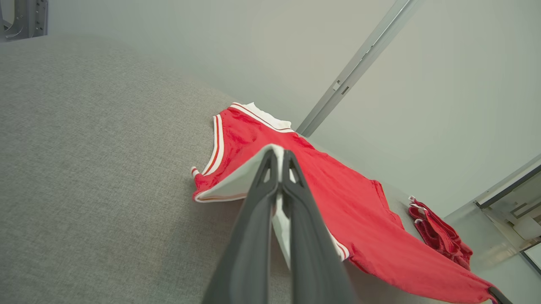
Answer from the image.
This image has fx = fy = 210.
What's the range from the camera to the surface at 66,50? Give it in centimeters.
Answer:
30.6 cm
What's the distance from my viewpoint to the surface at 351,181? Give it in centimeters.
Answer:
47.1 cm
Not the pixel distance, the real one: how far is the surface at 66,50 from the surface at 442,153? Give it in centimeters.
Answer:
129.6 cm
